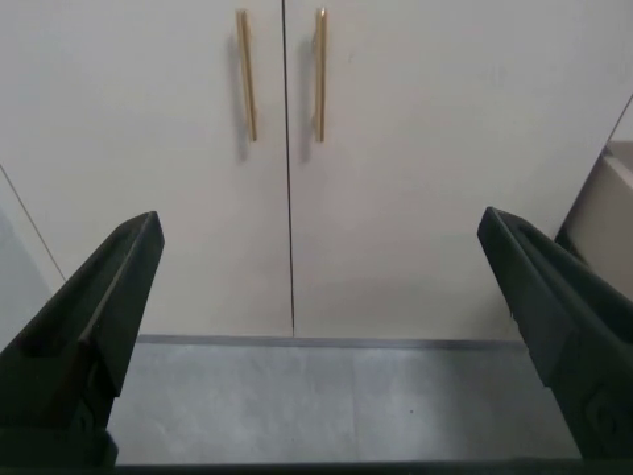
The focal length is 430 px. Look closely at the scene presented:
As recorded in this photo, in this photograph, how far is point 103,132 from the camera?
0.517m

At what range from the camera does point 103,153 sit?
0.536 meters

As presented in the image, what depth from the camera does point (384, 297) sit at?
2.454 ft

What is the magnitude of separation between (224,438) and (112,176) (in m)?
0.507

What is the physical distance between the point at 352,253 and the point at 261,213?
0.159m

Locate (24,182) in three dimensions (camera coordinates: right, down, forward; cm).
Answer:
(-39.8, -7.5, 56.0)

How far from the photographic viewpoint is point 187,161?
551mm

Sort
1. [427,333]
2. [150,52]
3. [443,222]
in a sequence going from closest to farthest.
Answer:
[150,52]
[443,222]
[427,333]

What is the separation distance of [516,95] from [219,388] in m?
0.706

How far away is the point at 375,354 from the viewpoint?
3.001ft

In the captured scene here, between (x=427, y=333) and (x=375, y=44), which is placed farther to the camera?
(x=427, y=333)

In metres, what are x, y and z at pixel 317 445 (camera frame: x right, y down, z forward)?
(-0.001, 0.375, 0.773)

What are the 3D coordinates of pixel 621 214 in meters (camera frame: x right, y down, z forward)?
(0.381, -0.029, 0.561)

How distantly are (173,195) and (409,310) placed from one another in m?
0.447

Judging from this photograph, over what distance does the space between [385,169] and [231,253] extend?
267 mm

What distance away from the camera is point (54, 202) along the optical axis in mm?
583

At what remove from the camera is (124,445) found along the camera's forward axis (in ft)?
2.447

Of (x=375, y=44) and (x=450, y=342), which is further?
(x=450, y=342)

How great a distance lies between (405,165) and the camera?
569mm

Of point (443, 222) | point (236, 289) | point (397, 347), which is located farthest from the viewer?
point (397, 347)

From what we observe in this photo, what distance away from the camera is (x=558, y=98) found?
514mm

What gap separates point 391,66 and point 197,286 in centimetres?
45.6

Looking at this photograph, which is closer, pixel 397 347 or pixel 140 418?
pixel 140 418
